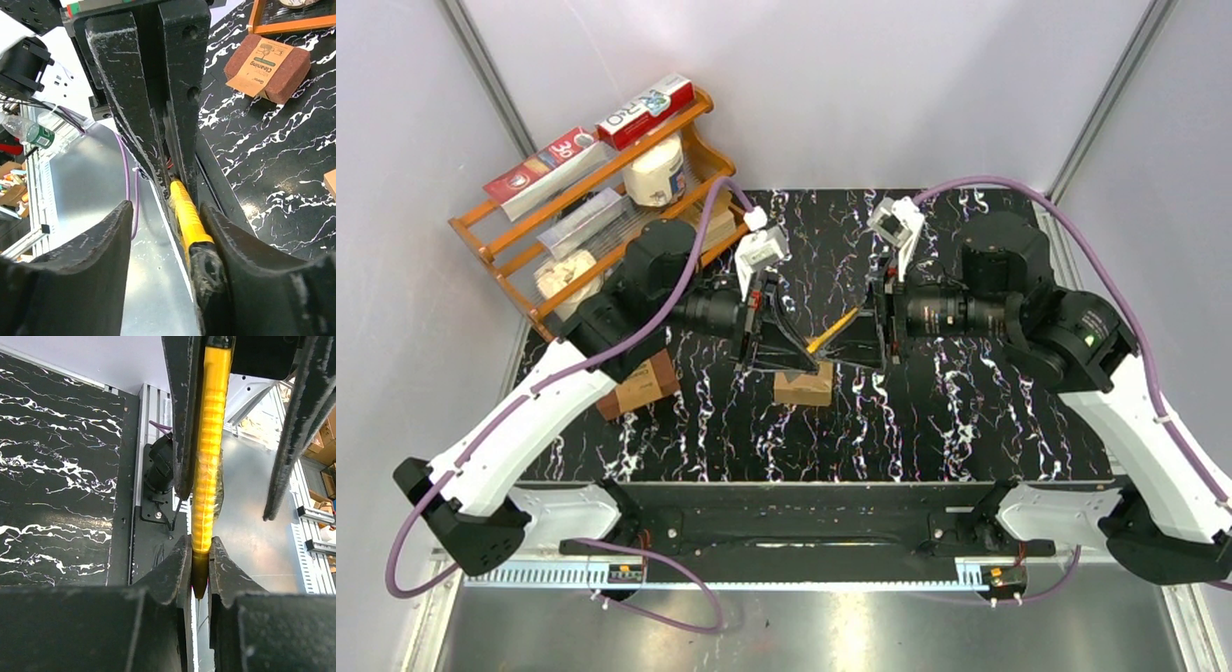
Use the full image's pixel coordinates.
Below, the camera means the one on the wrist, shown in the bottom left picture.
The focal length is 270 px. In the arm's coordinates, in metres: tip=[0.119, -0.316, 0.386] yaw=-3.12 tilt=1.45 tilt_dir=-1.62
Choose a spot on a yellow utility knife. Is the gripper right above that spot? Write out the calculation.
Yellow utility knife: pixel (209, 441)
Spot straight below the gripper: (199, 541)
Offset right in the picture ≈ -0.025 m, after correcting for the viewing angle (in raw pixels, the point is right of the landing spot)
Offset up in the picture ≈ 0.015 m
Picture right, in the arm's axes = (cos(yaw), sin(yaw)) = (cos(-3.12), sin(-3.12)) = (-1.000, -0.022)
Picture up, in the arm's axes = (-sin(yaw), cos(yaw)) = (0.022, -1.000)
Move = offset right * picture right + offset up * picture up = -0.025 * (-1.000, -0.022) + 0.015 * (0.022, -1.000) = (0.025, -0.014) m
New position = tip + move = (0.119, -0.316) + (0.025, -0.014) = (0.144, -0.330) m
Distance to move = sqrt(0.025^2 + (-0.014)^2) = 0.029 m
Lined up (within 0.02 m)? 0.029 >= 0.02, so no
